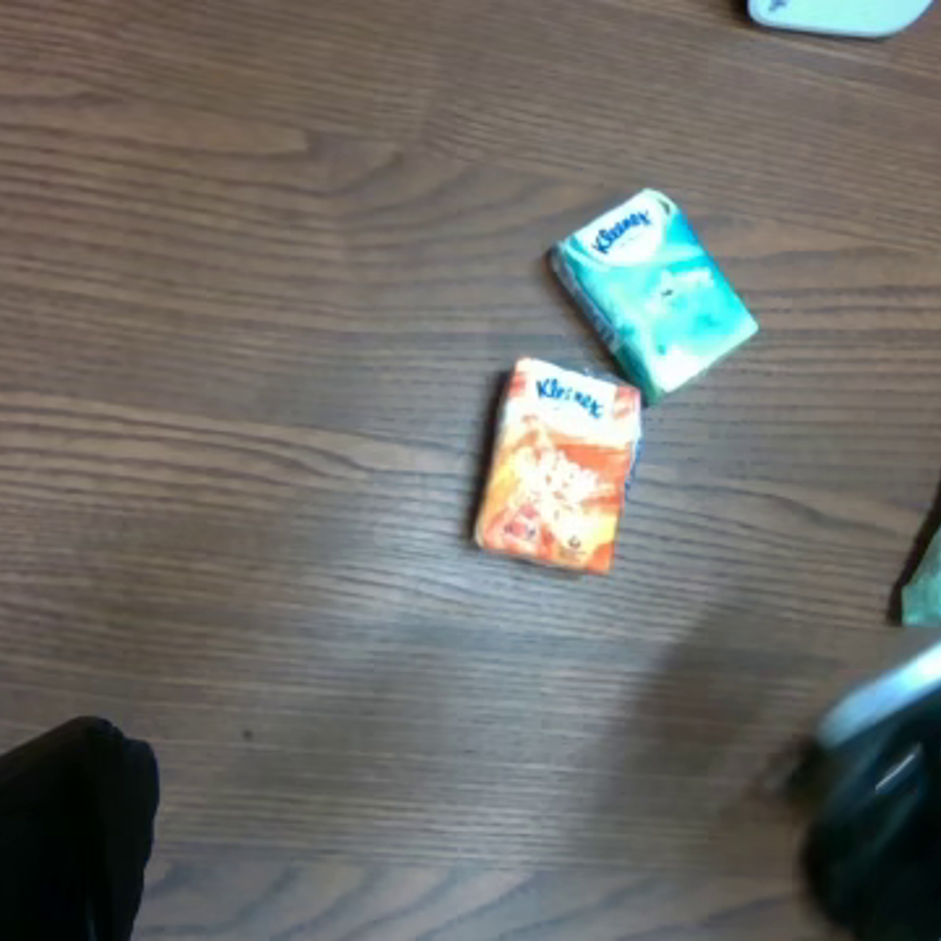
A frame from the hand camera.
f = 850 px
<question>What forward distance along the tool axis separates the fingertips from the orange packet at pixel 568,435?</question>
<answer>22.2 cm</answer>
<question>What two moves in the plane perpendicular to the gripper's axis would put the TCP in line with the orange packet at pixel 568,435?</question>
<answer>right 0.9 cm; down 5.5 cm</answer>
